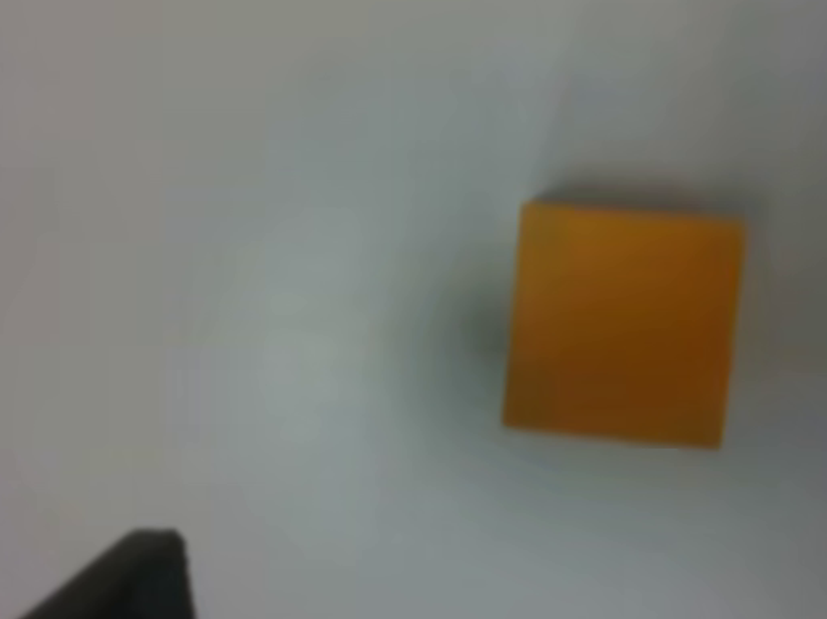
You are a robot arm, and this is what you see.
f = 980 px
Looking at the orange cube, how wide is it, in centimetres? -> 3.9 cm
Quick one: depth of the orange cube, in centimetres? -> 17.4 cm
